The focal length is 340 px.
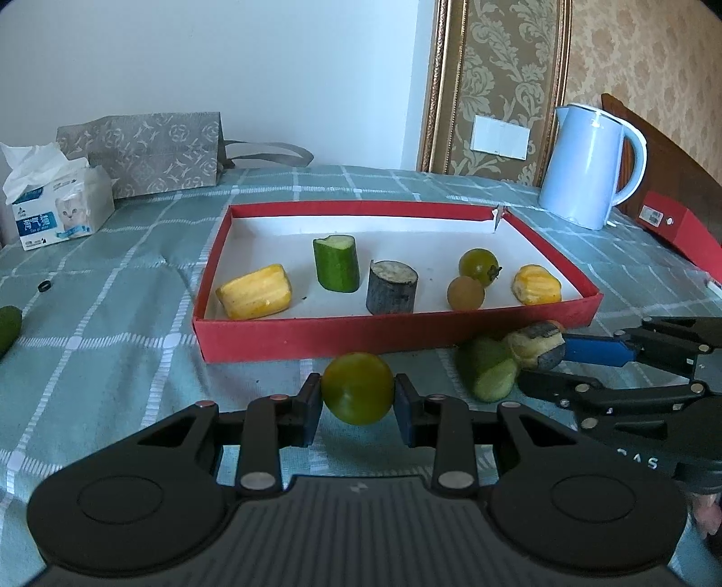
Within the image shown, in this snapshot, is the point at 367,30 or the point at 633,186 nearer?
the point at 633,186

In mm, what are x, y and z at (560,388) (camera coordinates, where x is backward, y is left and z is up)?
(-151, -107, -46)

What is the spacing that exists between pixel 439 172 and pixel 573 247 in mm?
405

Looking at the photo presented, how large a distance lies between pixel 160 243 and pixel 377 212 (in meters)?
0.238

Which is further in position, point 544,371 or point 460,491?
point 544,371

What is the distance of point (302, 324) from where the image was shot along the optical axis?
0.180 m

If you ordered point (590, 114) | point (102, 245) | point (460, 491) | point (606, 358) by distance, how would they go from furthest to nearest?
point (590, 114) → point (102, 245) → point (606, 358) → point (460, 491)

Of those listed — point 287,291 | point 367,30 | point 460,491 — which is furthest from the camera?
point 367,30

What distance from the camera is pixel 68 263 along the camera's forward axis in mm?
263

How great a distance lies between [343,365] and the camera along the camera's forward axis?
14.1 cm

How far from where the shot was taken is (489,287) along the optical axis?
29.0 cm

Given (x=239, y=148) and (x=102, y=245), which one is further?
(x=239, y=148)

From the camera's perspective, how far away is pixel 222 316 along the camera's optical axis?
0.218 m

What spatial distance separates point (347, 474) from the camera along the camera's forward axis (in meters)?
0.140

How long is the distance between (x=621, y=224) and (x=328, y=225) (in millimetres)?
721

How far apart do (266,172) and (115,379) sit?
0.469 meters

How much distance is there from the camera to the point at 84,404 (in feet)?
0.473

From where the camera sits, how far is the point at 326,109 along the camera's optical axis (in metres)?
0.691

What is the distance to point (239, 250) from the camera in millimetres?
301

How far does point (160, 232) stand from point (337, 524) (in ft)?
1.239

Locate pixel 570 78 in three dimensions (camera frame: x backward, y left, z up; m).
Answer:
(-0.681, -0.622, 0.654)

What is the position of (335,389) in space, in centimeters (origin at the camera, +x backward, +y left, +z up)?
(-13.7, 0.9, -3.6)

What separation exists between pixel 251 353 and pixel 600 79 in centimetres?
122.0
